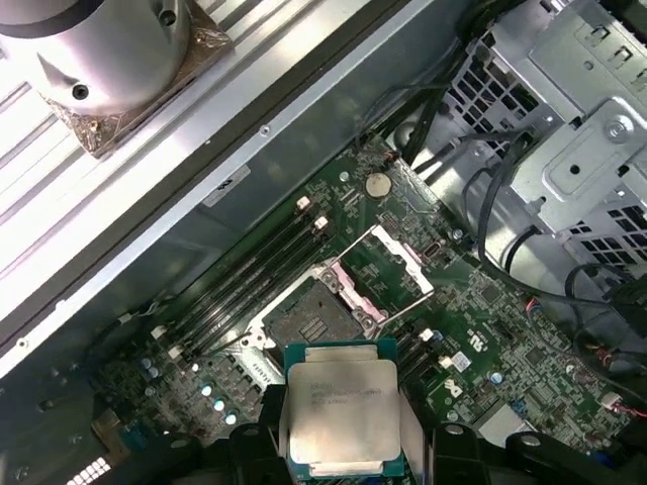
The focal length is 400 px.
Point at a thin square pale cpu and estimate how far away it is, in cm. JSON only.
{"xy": [345, 404], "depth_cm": 15.4}
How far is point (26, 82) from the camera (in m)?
0.364
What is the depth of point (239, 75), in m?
0.356
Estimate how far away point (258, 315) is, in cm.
31.4
